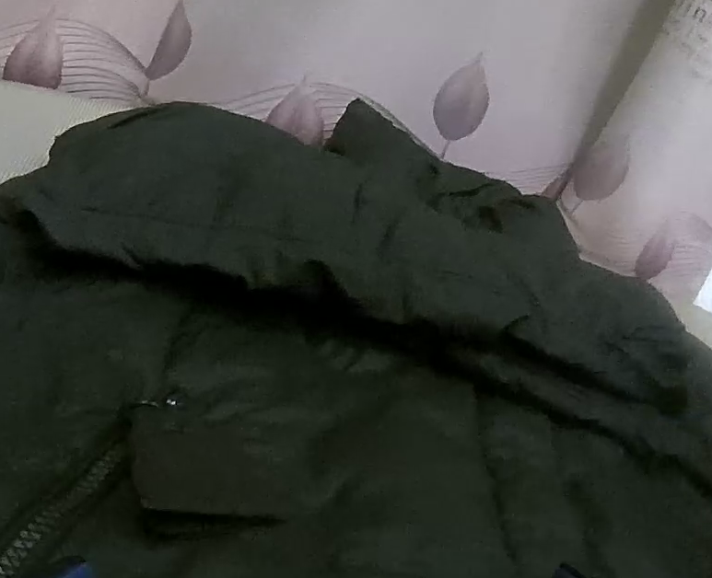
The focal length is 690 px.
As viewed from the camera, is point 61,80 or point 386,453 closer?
point 386,453

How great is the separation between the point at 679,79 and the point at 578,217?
0.187 meters

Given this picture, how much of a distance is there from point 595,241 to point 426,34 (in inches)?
11.44

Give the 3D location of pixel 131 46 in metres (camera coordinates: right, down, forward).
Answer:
(-0.198, -0.227, 0.575)

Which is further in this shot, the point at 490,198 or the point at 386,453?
the point at 490,198

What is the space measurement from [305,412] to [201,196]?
124mm

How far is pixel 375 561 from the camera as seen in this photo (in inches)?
8.17

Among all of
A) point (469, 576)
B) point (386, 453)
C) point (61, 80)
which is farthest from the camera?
point (61, 80)

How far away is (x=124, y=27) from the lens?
1.855 feet

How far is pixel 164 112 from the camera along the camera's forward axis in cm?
38.3

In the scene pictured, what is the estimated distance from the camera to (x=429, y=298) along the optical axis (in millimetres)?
333

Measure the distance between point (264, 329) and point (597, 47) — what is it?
50.1cm

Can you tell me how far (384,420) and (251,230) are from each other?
108 mm

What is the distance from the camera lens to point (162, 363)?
0.262 metres

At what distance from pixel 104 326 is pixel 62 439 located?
0.220 ft

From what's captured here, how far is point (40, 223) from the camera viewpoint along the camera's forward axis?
28.6cm

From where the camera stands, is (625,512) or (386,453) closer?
(386,453)

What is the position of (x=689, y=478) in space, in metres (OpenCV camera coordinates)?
(0.195, 0.102, 0.353)

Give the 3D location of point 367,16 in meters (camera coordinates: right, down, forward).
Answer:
(0.012, -0.248, 0.588)

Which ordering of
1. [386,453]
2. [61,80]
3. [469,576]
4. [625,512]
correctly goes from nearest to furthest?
[469,576]
[386,453]
[625,512]
[61,80]

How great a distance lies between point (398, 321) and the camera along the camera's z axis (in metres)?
0.327

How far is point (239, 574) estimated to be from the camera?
0.182m

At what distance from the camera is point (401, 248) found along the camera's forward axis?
1.128ft
